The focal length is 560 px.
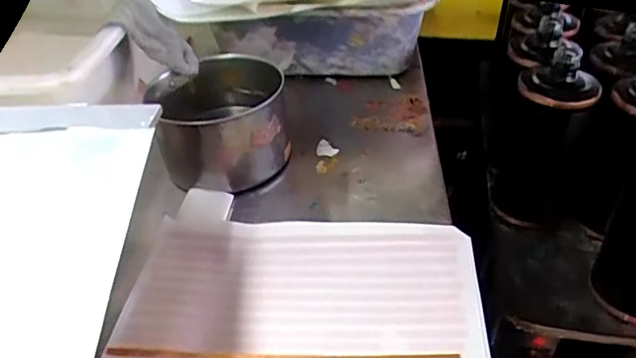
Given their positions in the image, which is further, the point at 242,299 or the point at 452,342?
the point at 242,299

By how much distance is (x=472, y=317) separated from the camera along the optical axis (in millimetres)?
414

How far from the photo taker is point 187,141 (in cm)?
53.9

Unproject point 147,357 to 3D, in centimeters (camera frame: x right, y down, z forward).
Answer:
(-12.5, 13.1, 41.0)

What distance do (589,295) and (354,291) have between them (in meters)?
0.265

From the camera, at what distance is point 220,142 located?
54.1cm

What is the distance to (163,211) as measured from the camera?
1.761ft

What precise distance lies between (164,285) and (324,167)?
21.0cm

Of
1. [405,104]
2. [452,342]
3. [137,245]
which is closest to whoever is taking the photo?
[452,342]

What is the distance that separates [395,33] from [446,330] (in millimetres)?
451

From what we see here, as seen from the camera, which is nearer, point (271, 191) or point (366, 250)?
point (366, 250)

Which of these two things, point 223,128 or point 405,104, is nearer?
point 223,128

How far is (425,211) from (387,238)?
0.190ft

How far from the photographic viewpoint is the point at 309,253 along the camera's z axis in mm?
488

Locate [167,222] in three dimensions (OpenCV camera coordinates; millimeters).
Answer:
(-141, 40, 519)

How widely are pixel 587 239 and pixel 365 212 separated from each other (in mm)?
278

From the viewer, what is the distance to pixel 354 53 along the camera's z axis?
29.51 inches

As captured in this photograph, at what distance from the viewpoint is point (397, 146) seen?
2.078 feet

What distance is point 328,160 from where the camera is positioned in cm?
59.9

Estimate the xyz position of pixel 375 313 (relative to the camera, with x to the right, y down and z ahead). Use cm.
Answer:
(4.4, 10.3, 42.7)

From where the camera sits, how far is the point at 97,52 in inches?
21.03

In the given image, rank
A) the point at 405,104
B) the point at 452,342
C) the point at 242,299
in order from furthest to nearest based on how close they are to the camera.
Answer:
the point at 405,104 → the point at 242,299 → the point at 452,342

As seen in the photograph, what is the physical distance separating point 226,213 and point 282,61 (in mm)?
289
